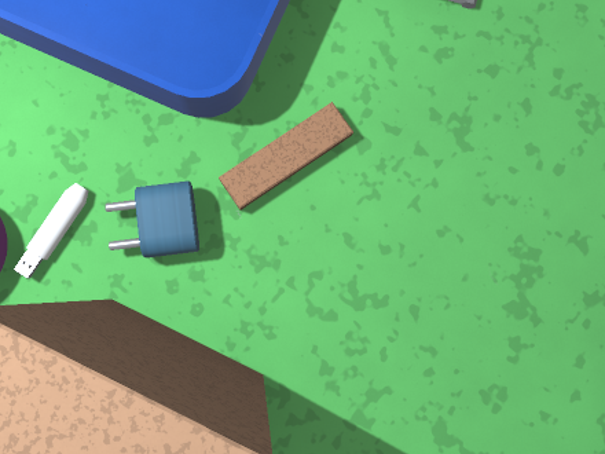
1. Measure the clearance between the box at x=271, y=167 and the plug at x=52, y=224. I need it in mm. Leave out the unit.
66
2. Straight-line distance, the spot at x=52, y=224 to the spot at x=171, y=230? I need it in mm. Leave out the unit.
61
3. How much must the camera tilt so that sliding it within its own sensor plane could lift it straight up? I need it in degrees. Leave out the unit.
84
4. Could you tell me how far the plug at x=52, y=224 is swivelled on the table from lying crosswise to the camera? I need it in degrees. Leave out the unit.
58
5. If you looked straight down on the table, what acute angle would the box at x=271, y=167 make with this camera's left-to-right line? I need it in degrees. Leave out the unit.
35
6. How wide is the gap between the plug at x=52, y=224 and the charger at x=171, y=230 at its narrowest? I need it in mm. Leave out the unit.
12
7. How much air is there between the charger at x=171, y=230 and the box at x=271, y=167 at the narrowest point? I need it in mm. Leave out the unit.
14
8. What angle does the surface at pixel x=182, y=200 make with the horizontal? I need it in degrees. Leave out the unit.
2
